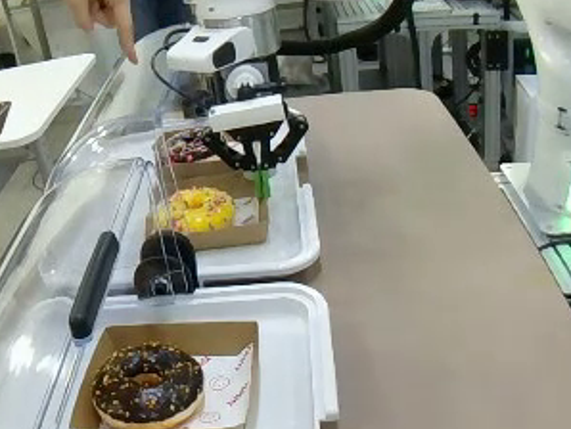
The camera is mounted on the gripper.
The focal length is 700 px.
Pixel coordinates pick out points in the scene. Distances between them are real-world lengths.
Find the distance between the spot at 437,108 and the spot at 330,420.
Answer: approx. 27.0 inches
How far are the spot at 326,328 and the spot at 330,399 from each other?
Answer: approx. 3.4 inches
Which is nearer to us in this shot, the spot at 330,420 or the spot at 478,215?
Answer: the spot at 330,420
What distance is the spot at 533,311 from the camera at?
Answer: approx. 25.2 inches
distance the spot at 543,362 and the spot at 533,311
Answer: approx. 2.9 inches
